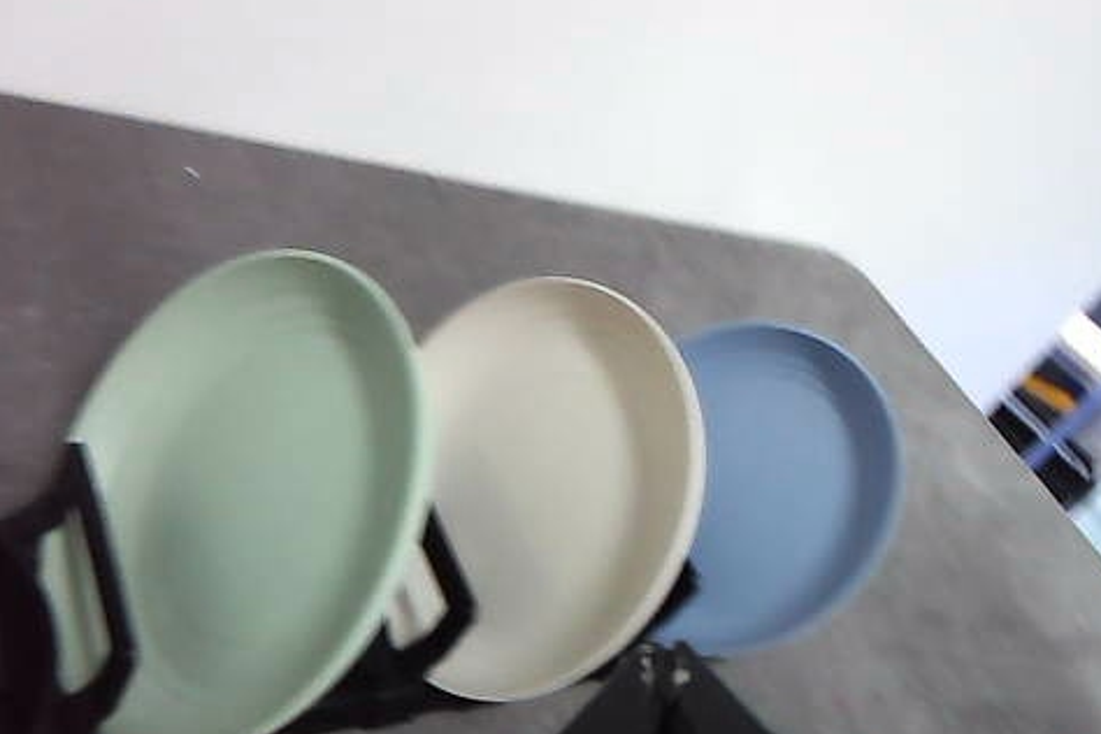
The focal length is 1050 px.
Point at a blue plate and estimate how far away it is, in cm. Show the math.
Pixel: (802, 435)
Opposite edges: (769, 644), (799, 330)
Apparent size = √((799 − 769)² + (644 − 330)²) = 315 px
True size ≈ 18.1 cm
Depth = focal length × true size ÷ apparent size = 1050 × 18.1 ÷ 315 = 60.3 cm
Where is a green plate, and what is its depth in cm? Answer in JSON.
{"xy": [256, 435], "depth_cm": 44.2}
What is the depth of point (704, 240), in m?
1.064
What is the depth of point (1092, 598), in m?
0.942
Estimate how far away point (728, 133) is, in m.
1.003
